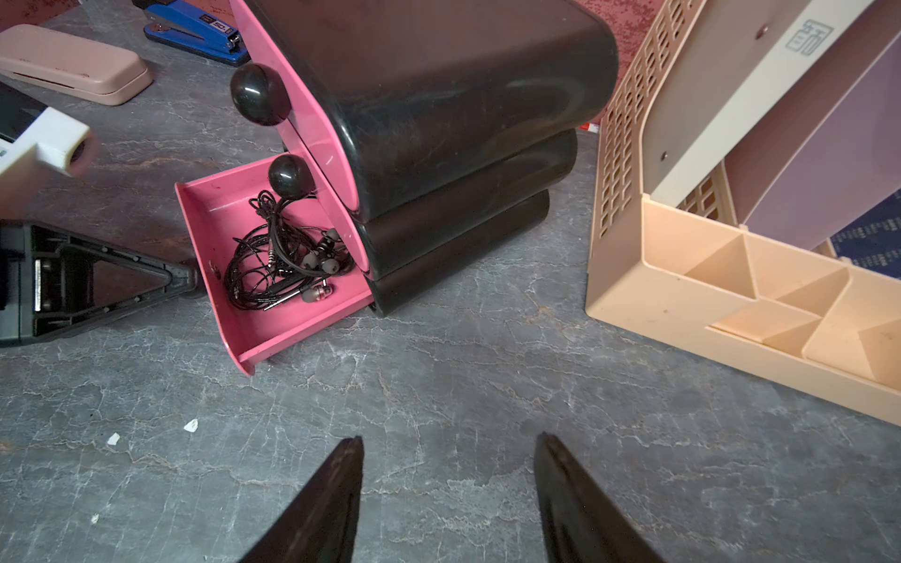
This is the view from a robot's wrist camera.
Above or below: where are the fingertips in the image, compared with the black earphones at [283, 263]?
Below.

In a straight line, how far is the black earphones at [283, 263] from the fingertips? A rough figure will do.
Approximately 23 centimetres.

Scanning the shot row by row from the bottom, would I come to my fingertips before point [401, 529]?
No.

